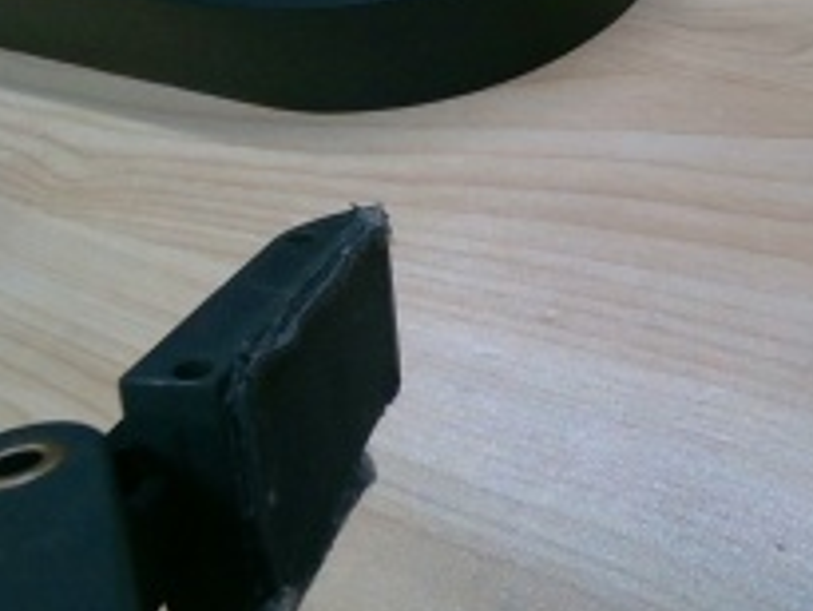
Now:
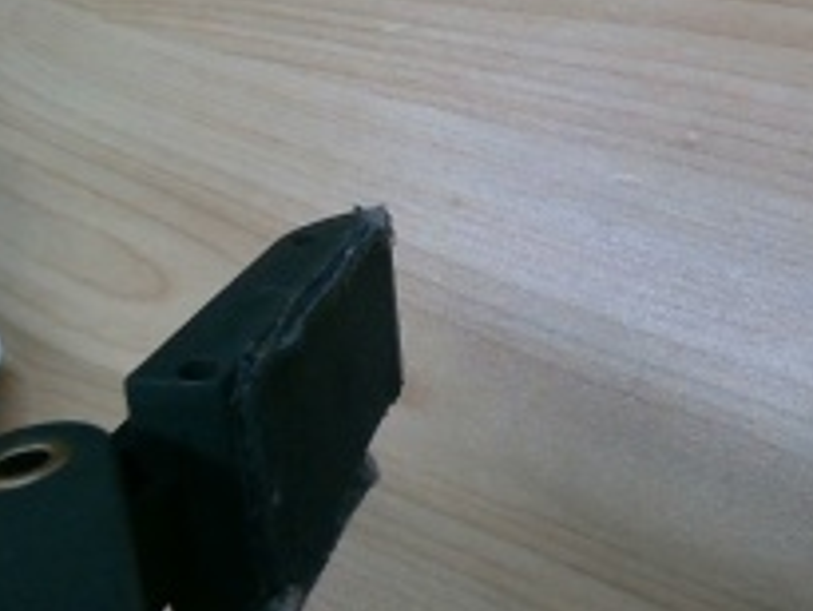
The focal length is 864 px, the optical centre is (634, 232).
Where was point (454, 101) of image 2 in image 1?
hidden
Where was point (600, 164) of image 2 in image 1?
[467, 338]
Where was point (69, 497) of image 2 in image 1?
on the gripper
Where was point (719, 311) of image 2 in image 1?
[558, 470]
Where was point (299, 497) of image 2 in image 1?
on the gripper
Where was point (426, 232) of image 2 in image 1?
hidden
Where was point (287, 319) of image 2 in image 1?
on the gripper
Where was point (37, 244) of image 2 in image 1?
out of view
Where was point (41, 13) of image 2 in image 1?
out of view
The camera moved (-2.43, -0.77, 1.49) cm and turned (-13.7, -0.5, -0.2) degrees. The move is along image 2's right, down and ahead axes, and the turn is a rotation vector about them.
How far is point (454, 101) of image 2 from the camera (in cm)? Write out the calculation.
Match in image 1: hidden, so can't triangulate
Estimated depth ≈ 15.7 cm
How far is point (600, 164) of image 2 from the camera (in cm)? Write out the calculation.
Match in image 1: (467, 338)
Lens distortion: small
With the camera's turn undone = (467, 338) rotated by (13.7, 0.5, 0.2) degrees = (475, 130)
Disparity in x = 475 - 600 = -125 px
Pixels from centre = 475 - 634 = -159 px
Depth = (focal length * move right - pixels from centre * move ahead) / disparity = (864 * (-2.43) - (-159) * 1.49) / (-125) = (-2099.52 - (-236.91)) / (-125) = -1862.61 / (-125) = 14.9 cm
